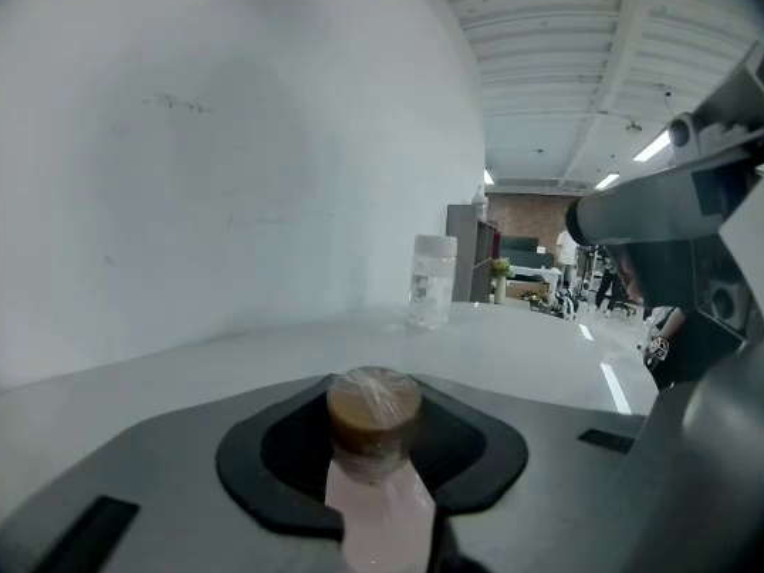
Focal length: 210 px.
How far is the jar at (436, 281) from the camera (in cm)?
32.2
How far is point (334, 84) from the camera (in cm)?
35.3
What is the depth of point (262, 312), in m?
0.317
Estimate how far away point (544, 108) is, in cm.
191.5
